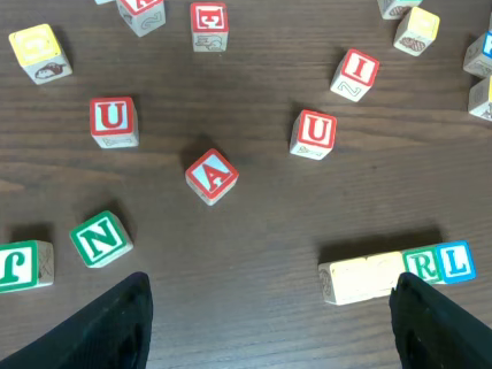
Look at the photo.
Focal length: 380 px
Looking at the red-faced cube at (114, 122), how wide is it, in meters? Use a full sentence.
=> The physical width of the red-faced cube at (114, 122) comes out to 0.033 meters.
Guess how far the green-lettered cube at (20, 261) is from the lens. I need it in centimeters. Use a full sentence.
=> The green-lettered cube at (20, 261) appears at a camera distance of 24.2 centimeters.
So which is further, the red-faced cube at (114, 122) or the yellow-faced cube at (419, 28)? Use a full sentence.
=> Comparing how far the red-faced cube at (114, 122) and the yellow-faced cube at (419, 28) are from the camera, the farther is the yellow-faced cube.
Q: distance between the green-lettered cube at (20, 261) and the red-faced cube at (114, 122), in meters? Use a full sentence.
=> The actual distance between the green-lettered cube at (20, 261) and the red-faced cube at (114, 122) is close to 0.112 meters.
